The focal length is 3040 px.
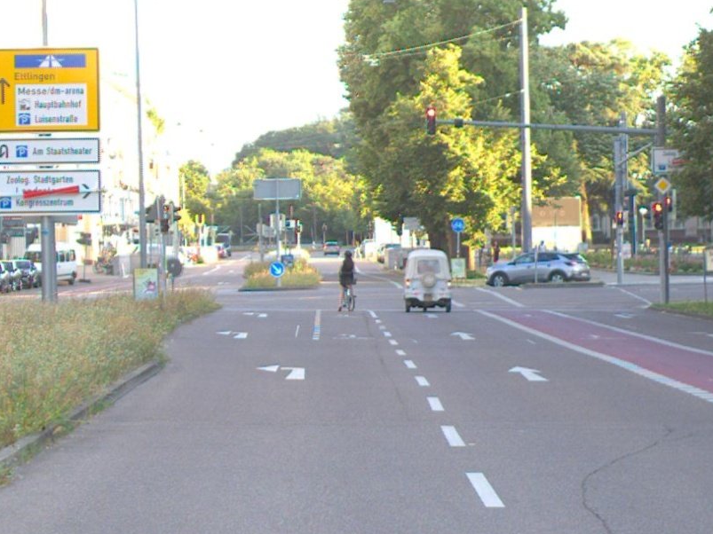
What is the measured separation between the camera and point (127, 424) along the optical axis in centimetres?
2836

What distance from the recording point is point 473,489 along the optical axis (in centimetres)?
2070

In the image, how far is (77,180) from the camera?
5331 cm

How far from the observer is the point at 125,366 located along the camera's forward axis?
108ft

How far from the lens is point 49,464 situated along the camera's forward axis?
74.8ft

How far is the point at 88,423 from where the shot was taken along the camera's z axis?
2559 centimetres
